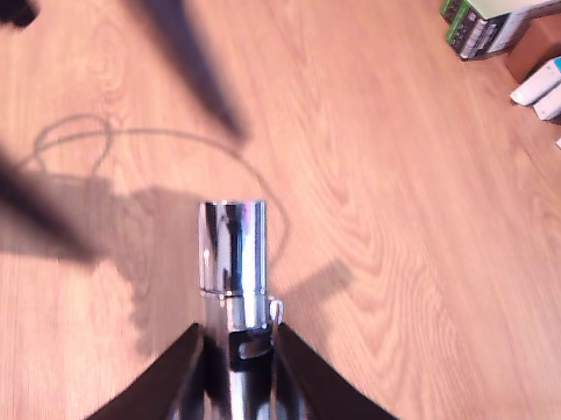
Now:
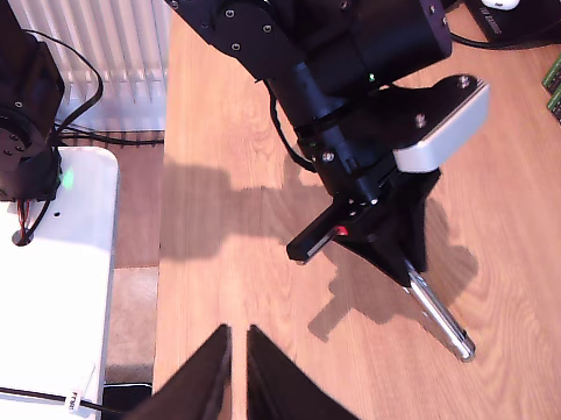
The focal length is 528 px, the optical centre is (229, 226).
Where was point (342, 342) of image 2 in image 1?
hidden
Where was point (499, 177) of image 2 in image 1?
[394, 126]
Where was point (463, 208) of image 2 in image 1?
[353, 167]
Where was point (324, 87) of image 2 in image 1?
moved
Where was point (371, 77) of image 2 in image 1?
moved
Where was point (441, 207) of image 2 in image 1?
[328, 168]
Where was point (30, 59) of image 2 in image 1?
moved
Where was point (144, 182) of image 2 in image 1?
hidden
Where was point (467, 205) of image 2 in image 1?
[357, 163]
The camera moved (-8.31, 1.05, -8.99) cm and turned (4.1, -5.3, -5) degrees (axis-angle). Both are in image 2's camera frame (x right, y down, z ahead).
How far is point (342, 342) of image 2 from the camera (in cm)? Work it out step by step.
Same point in image 1: hidden, so can't triangulate
Depth ~ 45.2 cm
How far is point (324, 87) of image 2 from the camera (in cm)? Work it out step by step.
Same point in image 1: it moved, so can't triangulate
Depth ~ 33.6 cm
